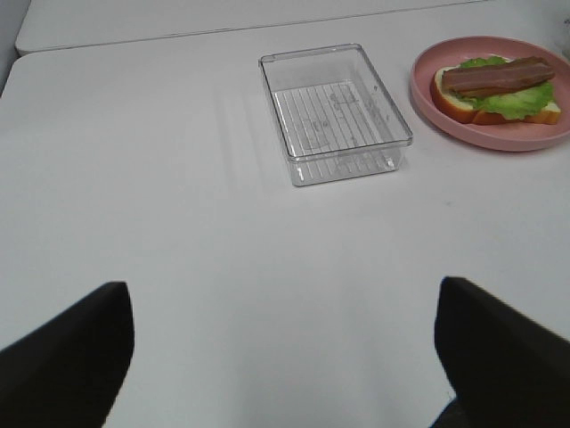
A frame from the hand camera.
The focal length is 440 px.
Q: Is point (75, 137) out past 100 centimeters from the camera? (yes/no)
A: no
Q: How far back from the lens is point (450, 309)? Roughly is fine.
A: It's 11 centimeters away.
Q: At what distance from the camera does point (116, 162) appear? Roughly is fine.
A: It's roughly 50 centimeters from the lens.
